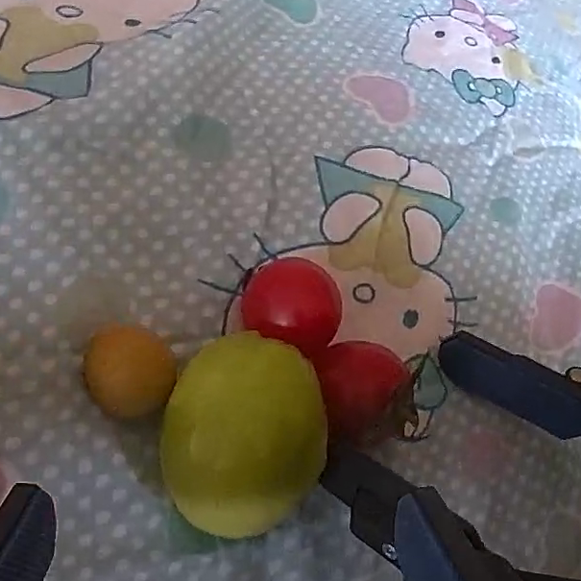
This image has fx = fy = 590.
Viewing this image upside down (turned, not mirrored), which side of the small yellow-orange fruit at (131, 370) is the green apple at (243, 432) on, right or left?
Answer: left
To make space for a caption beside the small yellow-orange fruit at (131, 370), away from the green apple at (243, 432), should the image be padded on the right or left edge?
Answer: left
